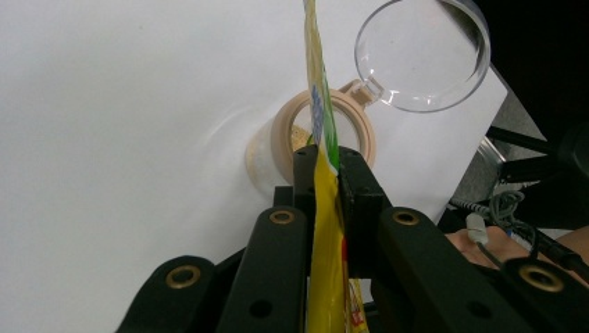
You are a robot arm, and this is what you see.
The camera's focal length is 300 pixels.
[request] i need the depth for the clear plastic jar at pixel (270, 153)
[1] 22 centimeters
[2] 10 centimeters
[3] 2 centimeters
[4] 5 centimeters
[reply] 1
